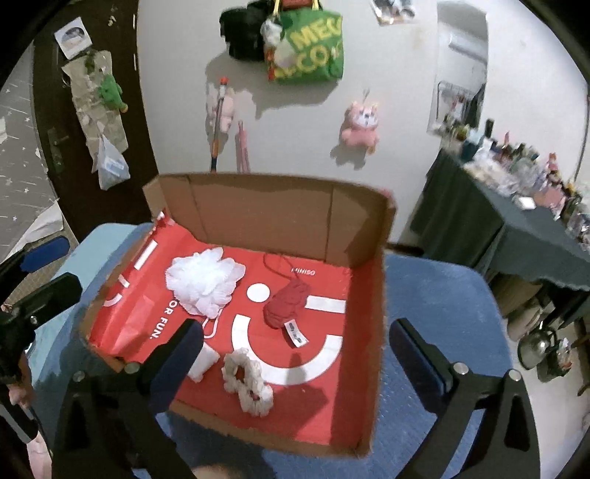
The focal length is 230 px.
- With the point at [285, 303] as zero, what's the depth of the open cardboard box at [266, 213]? I need it in centimeters. Tell me briefly.
- About 4.3cm further away.
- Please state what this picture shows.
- The picture shows an open cardboard box with a red interior holding a few soft items on a blue surface, with black gripper parts visible at the edges of the view.
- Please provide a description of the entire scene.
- An open box with a printed red interior rests on a blue surface and contains a white mesh puff, a cream scrunchie, a dark red item with a tag and another small white item. Behind it, bags and pink plush toys hang on a pale wall beside a dark door, while a cloth-covered table crowded with bottles and other small articles stands to the right beneath a mirror. Black mechanical gripper parts extend into the foreground.
